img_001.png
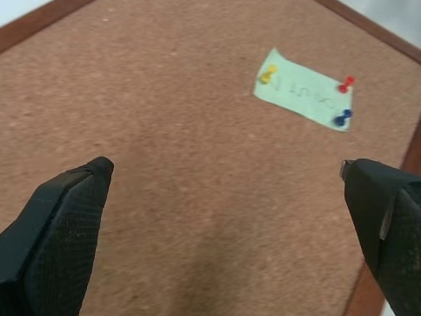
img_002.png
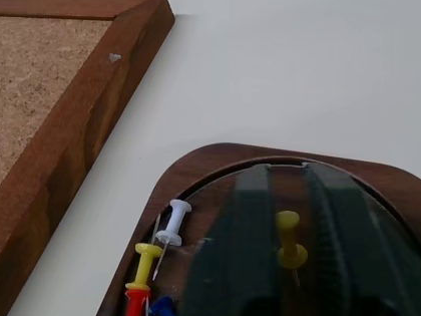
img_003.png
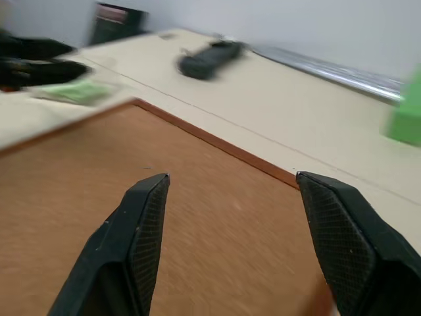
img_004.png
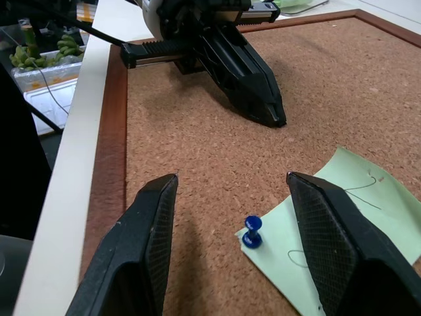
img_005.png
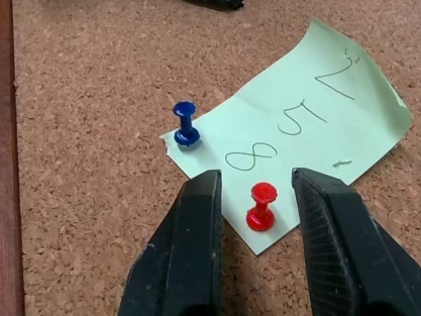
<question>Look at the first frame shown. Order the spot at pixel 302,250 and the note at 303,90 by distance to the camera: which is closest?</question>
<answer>spot at pixel 302,250</answer>
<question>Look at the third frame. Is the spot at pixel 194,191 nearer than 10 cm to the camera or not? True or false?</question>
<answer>false</answer>
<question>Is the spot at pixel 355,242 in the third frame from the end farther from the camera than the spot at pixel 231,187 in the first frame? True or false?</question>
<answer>false</answer>
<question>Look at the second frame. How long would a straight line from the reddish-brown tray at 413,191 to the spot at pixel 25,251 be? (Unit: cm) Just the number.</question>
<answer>12.6</answer>
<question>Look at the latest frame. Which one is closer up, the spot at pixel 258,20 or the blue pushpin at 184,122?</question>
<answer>blue pushpin at 184,122</answer>
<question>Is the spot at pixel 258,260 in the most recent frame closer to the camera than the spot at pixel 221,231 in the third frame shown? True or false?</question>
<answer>true</answer>
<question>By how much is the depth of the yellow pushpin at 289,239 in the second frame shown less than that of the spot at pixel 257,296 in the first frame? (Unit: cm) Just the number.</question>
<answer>8.5</answer>
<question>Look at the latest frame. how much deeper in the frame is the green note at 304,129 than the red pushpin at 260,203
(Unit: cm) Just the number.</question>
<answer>2.7</answer>
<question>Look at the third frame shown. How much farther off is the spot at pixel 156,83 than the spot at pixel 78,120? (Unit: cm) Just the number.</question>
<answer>14.4</answer>
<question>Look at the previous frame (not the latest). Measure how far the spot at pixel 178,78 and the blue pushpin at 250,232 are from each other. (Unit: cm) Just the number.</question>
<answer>15.4</answer>
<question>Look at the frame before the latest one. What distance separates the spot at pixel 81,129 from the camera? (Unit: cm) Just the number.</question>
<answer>20.1</answer>
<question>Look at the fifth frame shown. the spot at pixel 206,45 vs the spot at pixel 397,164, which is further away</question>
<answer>spot at pixel 206,45</answer>
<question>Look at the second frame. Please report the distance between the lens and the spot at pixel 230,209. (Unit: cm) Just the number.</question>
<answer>7.6</answer>
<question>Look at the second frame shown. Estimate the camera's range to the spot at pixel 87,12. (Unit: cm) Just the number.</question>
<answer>19.7</answer>
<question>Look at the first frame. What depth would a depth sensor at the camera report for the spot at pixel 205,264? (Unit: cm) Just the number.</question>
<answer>18.6</answer>
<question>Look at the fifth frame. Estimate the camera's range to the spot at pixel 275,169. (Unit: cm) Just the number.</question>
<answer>12.2</answer>
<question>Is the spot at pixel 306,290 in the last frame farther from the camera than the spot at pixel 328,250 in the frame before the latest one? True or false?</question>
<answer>true</answer>
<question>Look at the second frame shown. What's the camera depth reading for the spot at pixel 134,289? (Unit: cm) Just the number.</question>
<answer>11.7</answer>
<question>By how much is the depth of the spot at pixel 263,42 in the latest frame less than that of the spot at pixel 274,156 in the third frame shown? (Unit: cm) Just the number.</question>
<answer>18.2</answer>
